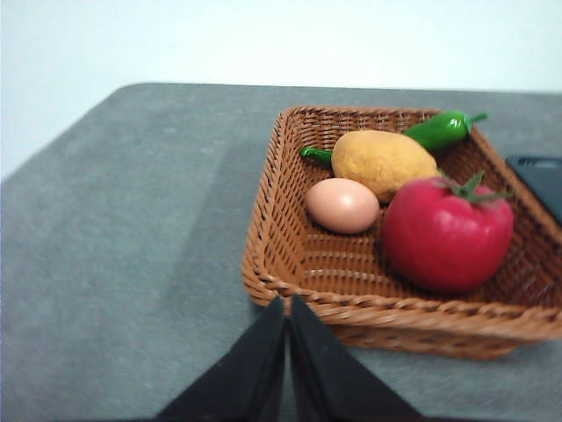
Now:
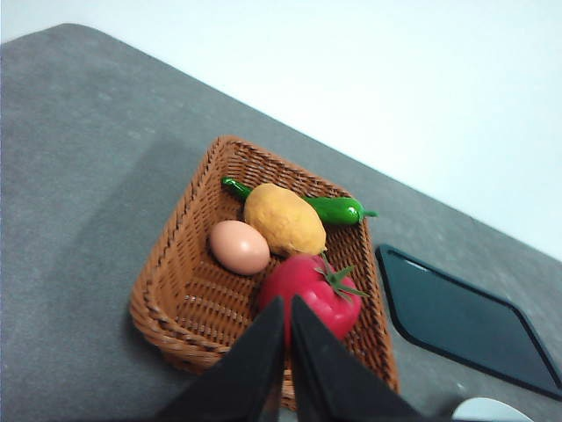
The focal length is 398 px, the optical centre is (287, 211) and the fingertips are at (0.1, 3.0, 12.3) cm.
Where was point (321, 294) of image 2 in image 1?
[455, 209]
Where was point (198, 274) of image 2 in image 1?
[309, 248]
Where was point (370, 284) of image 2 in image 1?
[512, 190]
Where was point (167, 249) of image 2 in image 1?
[263, 222]
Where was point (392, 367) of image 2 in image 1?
out of view
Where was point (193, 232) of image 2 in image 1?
[287, 206]
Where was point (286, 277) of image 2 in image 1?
[404, 205]
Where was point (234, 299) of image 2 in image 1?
[357, 260]
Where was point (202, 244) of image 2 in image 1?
[303, 218]
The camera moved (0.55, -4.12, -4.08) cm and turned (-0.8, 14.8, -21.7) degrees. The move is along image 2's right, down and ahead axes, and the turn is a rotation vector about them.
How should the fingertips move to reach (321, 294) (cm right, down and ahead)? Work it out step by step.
Match in image 1: (455, 209)
Lens distortion: small
With the camera's turn undone = (455, 209) rotated by (0.8, -14.8, 21.7) degrees = (337, 243)
Shift in y = 243 − 294 = -51 px
Pixels from centre = 243 − 211 = 32 px
Depth = (focal length × move down − pixels from centre × move ahead) ÷ shift = (398 × (-4.12) − 32 × (-4.08)) ÷ (-51) = (-1639.76 − (-130.56)) ÷ (-51) = -1509.2 ÷ (-51) = 29.6 cm
Right of the camera = (x − centre x) × depth ÷ focal length = (321 − 287) × 29.6 ÷ 398 = 2.5 cm
Down from the camera = (y − centre y) × depth ÷ focal length = (294 − 211) × 29.6 ÷ 398 = 6.2 cm
From the fingertips = (right, down, depth) − fingertips = (2.5, 6.2, 29.6) − (0.1, 3.0, 12.3) = (2.4, 3.2, 17.3) cm
Between the fingers? no
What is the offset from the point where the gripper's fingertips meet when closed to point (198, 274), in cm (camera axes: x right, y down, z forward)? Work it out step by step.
Match in image 1: (309, 248)
Lens distortion: small
With the camera's turn undone = (309, 248) rotated by (0.8, -14.8, 21.7) degrees = (193, 229)
Shift in y = 229 − 274 = -45 px
Pixels from centre = 229 − 211 = 18 px
Depth = (focal length × move down − pixels from centre × move ahead) ÷ shift = (398 × (-4.12) − 18 × (-4.08)) ÷ (-45) = (-1639.76 − (-73.44)) ÷ (-45) = -1566.32 ÷ (-45) = 34.8 cm
Right of the camera = (x − centre x) × depth ÷ focal length = (198 − 287) × 34.8 ÷ 398 = -7.8 cm
Down from the camera = (y − centre y) × depth ÷ focal length = (274 − 211) × 34.8 ÷ 398 = 5.5 cm
From the fingertips = (right, down, depth) − fingertips = (-7.8, 5.5, 34.8) − (0.1, 3.0, 12.3) = (-7.9, 2.5, 22.5) cm
Between the fingers? no
